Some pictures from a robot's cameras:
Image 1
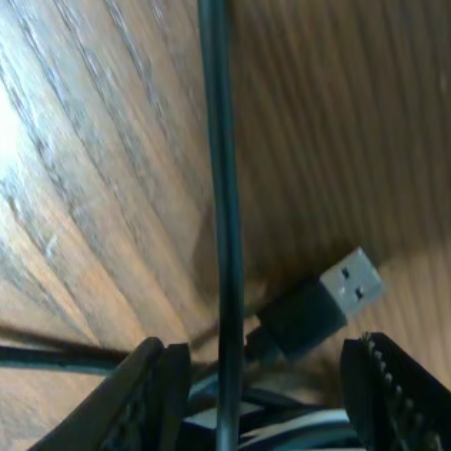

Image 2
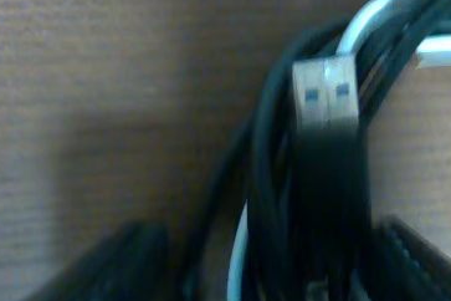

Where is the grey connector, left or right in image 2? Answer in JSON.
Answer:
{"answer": "right"}
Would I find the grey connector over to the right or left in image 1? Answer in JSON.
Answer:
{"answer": "right"}
